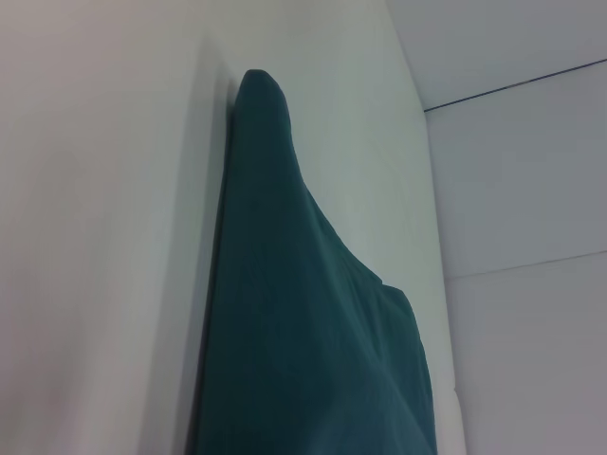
Q1. Depth estimate for the pale wall located at (x=531, y=189), please. Reply in plain English.
A1. The estimated depth of the pale wall located at (x=531, y=189) from the camera is 99.8 centimetres.

Q2. How far off is the point at (x=564, y=154) from whoever took this picture? Reply in plain English.
A2. The point at (x=564, y=154) lies at roughly 99.9 centimetres from the camera.

Q3. What's the z-distance of the point at (x=285, y=104) from the camera? Reply in plain English.
A3. Seen from the camera, the point at (x=285, y=104) lies at a depth of 31.7 centimetres.

Q4. From this vantage point, how far off is the point at (x=569, y=377)? Reply in plain English.
A4. Along the camera's viewing axis, the point at (x=569, y=377) is 82.5 centimetres out.

Q5. Along the viewing direction, how far away is the point at (x=427, y=263)? Reply in plain English.
A5. The point at (x=427, y=263) is at a depth of 86.6 centimetres.

Q6. Estimate the distance between the camera and the point at (x=500, y=405). Reply in plain English.
A6. The z-distance from the camera to the point at (x=500, y=405) is 85.0 centimetres.

